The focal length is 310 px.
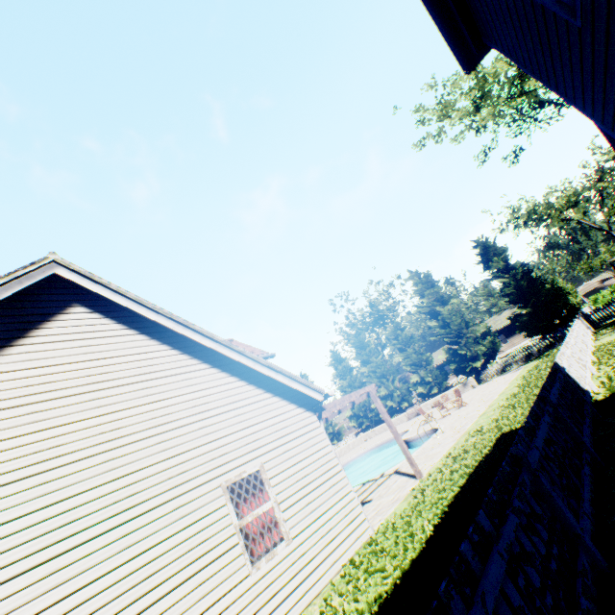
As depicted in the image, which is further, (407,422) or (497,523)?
(407,422)

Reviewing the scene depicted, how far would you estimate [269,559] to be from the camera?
5680 millimetres

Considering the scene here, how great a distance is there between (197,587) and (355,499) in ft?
13.0

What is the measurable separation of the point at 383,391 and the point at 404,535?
32.5 m

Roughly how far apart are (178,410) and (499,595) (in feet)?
18.9

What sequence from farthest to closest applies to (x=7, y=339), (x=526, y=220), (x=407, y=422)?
(x=526, y=220) → (x=407, y=422) → (x=7, y=339)

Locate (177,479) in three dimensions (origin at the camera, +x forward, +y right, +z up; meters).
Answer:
(5.59, -2.37, -3.12)

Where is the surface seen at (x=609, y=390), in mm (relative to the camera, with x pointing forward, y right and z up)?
(8117, 7978, -2194)

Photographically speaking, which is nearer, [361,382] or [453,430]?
[453,430]

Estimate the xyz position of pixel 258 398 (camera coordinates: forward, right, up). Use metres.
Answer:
(7.62, -1.23, -2.25)

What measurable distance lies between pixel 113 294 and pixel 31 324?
143 cm

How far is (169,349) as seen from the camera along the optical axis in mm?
7004

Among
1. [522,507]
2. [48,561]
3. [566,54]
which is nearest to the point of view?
[522,507]

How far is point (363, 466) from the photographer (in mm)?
27141

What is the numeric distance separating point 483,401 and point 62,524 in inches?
763

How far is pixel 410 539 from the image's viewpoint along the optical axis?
231 inches

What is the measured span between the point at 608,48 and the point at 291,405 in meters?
7.95

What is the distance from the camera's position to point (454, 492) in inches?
274

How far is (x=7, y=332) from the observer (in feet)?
17.6

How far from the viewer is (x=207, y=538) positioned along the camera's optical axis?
532cm

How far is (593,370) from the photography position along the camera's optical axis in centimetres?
1088

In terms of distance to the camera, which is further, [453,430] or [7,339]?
[453,430]

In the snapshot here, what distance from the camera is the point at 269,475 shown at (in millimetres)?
6645
